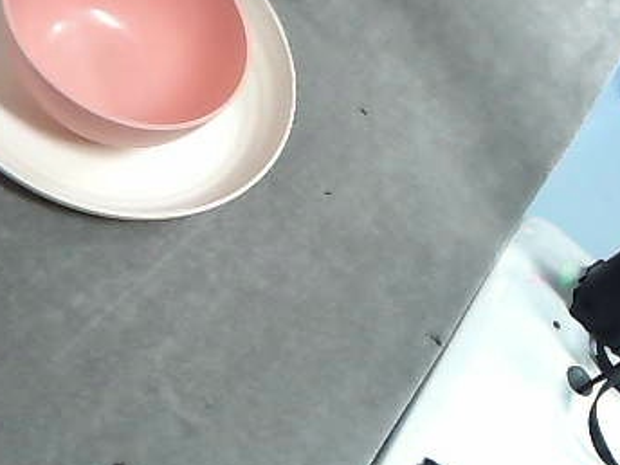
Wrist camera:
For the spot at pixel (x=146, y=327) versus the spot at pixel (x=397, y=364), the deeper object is the spot at pixel (x=397, y=364).
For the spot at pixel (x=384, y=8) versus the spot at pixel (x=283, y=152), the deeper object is the spot at pixel (x=384, y=8).
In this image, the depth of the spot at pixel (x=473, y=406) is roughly 18 in.
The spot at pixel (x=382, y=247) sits 19 in from the camera.
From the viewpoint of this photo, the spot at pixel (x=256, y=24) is 20 in away.
